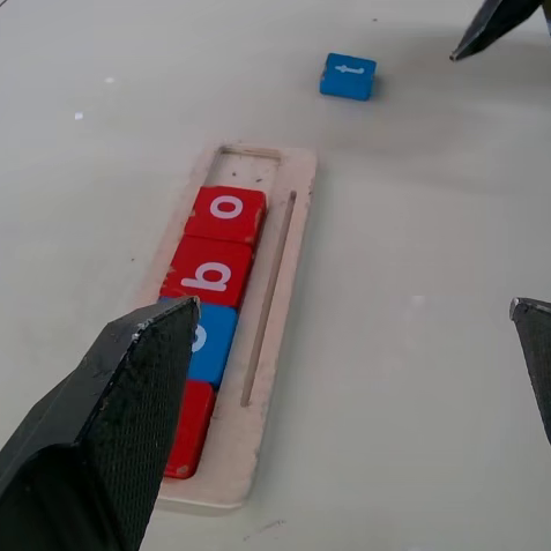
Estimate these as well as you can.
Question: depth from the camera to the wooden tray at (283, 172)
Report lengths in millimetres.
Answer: Around 224 millimetres.

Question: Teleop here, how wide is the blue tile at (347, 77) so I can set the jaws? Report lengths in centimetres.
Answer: Around 2.9 centimetres.

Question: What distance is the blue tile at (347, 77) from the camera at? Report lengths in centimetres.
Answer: Around 26.2 centimetres.

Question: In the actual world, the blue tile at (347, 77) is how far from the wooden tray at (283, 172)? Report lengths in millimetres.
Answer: Around 82 millimetres.

